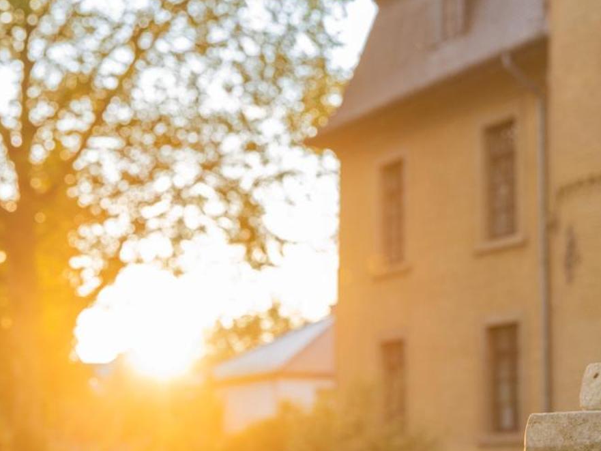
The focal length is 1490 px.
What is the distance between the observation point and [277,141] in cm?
2735

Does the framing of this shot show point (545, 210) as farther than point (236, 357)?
No

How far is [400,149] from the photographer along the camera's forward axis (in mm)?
28790

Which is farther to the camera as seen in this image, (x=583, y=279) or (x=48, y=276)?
(x=48, y=276)

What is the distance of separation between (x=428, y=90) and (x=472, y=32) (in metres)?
1.36

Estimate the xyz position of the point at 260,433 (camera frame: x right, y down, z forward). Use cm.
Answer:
(-107, 558, 4004)

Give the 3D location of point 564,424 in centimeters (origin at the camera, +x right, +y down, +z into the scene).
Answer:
(62, 47, 344)

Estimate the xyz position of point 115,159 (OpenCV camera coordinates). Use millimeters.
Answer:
(-3331, -1195, 27410)

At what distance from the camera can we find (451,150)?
27055mm

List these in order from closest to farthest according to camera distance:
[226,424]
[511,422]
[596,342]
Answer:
[596,342], [511,422], [226,424]

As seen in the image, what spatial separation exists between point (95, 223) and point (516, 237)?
8.08 meters

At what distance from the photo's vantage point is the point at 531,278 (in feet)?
79.1

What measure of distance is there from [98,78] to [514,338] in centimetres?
863

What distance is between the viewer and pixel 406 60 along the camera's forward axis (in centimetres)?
2838

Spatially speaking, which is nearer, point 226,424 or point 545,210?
point 545,210

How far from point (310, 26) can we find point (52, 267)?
7.71 m

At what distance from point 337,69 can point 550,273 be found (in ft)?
20.8

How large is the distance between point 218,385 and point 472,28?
42552mm

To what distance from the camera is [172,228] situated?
26.9m

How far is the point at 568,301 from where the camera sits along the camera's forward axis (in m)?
21.6

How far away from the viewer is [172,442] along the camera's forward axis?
106 feet

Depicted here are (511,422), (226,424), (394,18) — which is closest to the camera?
(511,422)

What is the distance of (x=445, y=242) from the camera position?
26.9m
